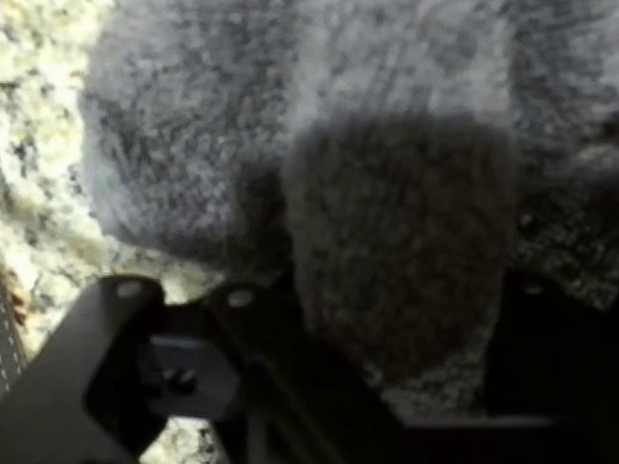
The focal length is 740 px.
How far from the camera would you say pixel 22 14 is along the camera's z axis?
0.493 feet

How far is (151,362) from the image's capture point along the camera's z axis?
111 millimetres

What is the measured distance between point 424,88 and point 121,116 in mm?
58

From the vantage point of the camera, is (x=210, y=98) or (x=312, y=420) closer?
(x=312, y=420)

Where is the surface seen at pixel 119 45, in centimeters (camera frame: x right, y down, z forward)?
(-3.5, -3.4, 13.2)

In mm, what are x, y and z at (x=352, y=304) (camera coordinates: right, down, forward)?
(7, 12, 120)

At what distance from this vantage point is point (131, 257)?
171 mm

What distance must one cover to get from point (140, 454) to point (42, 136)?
89 mm

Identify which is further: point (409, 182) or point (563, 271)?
point (563, 271)

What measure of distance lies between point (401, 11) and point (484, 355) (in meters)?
0.06

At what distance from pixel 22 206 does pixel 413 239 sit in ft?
0.31

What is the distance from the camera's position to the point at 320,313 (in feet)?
0.39

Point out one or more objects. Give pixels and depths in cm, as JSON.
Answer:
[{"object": "counter", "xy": [15, 55], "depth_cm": 15.3}]

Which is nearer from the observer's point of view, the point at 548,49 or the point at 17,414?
the point at 17,414

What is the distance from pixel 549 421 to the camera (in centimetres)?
10.1

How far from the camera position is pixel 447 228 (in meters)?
0.12

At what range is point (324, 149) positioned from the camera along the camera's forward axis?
11.8 centimetres

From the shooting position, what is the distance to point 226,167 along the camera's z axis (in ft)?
0.45
